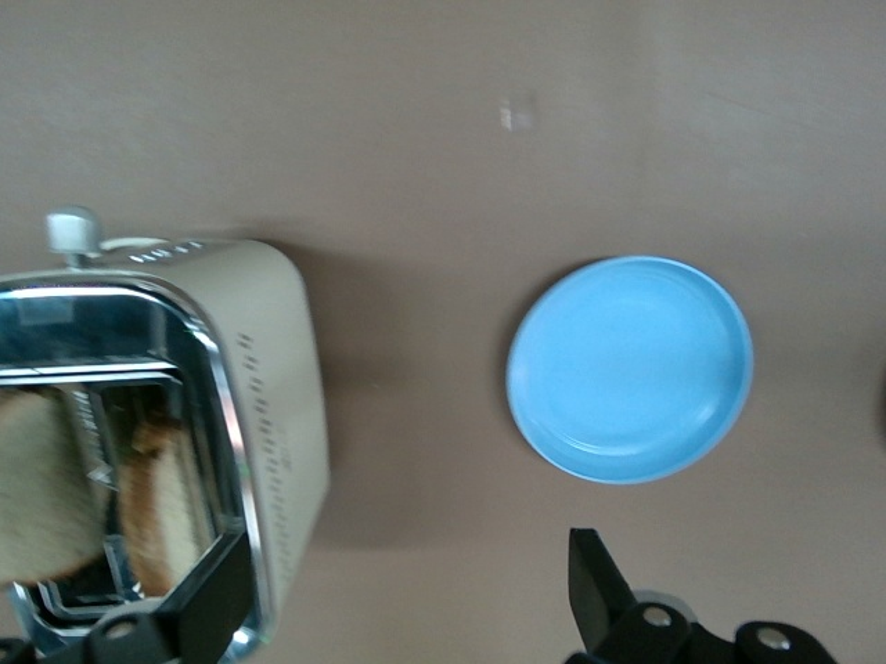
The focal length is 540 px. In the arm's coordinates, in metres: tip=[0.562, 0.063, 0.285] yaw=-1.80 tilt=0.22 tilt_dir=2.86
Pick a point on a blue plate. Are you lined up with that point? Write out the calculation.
Blue plate: at (631, 358)
Where the gripper would land: (438, 306)
Gap right in the picture ~ 0.163 m
Gap up in the picture ~ -0.047 m
Picture right, in the arm's axes = (cos(yaw), sin(yaw)) = (cos(-1.80), sin(-1.80)) = (-0.227, -0.974)
Picture up, in the arm's axes = (-sin(yaw), cos(yaw)) = (0.974, -0.227)
Move = gap right * picture right + gap up * picture up = 0.163 * (-0.227, -0.974) + (-0.047) * (0.974, -0.227) = (-0.083, -0.148) m
New position = tip + move = (0.562, 0.063) + (-0.083, -0.148) = (0.479, -0.085) m
Distance to move = sqrt((-0.083)**2 + (-0.148)**2) = 0.170 m
Lined up (within 0.02 m)? 0.170 >= 0.02, so no
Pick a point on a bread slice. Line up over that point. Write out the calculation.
Bread slice: at (50, 519)
Where the gripper would land: (438, 306)
Gap right in the picture ~ -0.200 m
Gap up in the picture ~ -0.061 m
Picture right, in the arm's axes = (cos(yaw), sin(yaw)) = (cos(-1.80), sin(-1.80)) = (-0.227, -0.974)
Picture up, in the arm's axes = (-sin(yaw), cos(yaw)) = (0.974, -0.227)
Move = gap right * picture right + gap up * picture up = -0.200 * (-0.227, -0.974) + (-0.061) * (0.974, -0.227) = (-0.014, 0.209) m
New position = tip + move = (0.562, 0.063) + (-0.014, 0.209) = (0.548, 0.272) m
Distance to move = sqrt((-0.014)**2 + 0.209**2) = 0.209 m
Lined up to begin with (within 0.02 m)? 0.209 >= 0.02, so no
